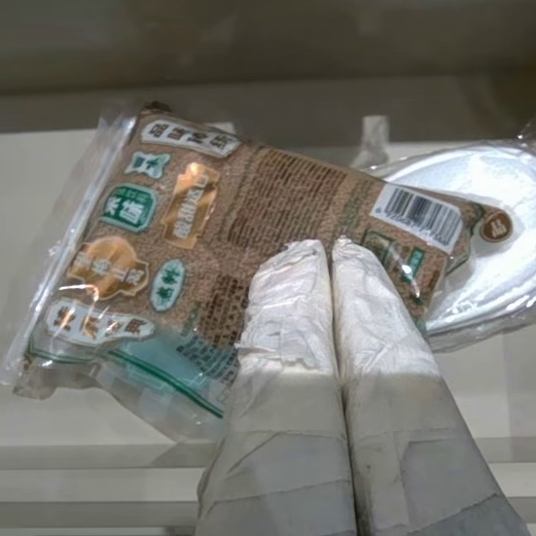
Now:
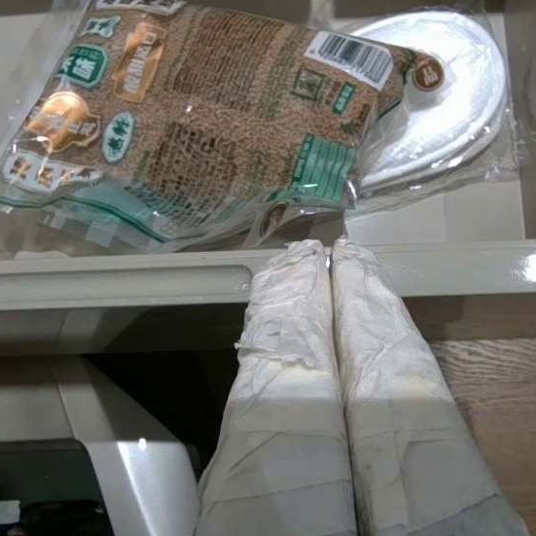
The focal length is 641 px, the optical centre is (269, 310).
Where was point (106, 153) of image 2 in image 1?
[155, 301]
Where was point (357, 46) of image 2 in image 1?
[425, 204]
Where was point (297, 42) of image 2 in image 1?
[361, 198]
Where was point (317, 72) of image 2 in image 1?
[384, 235]
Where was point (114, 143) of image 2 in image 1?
[163, 292]
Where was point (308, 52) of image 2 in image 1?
[374, 210]
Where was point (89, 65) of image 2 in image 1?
[136, 209]
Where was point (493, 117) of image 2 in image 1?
out of view
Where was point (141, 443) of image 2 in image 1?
out of view
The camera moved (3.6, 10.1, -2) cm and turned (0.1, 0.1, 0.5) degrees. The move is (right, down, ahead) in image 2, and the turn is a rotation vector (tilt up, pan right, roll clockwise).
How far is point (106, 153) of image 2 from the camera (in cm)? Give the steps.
Same point in image 1: (155, 301)
Lens distortion: small
With the camera's turn undone = (155, 301) rotated by (-0.1, -0.1, -0.5) degrees = (154, 303)
Disparity in y = 303 - 153 = 150 px
Pixels from centre = 303 - 310 = -7 px
Depth = (focal length * move down - pixels from centre * move ahead) / disparity = (641 * 10.1 - (-7) * (-2)) / 150 = (6474.1 - 14) / 150 = 6460.1 / 150 = 43.1 cm
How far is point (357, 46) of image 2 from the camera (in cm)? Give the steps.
Same point in image 1: (425, 204)
Lens distortion: small
With the camera's turn undone = (425, 204) rotated by (-0.1, -0.1, -0.5) degrees = (423, 204)
Disparity in y = 204 - 46 = 158 px
Pixels from centre = 204 - 310 = -106 px
Depth = (focal length * move down - pixels from centre * move ahead) / disparity = (641 * 10.1 - (-106) * (-2)) / 158 = (6474.1 - 212) / 158 = 6262.1 / 158 = 39.6 cm
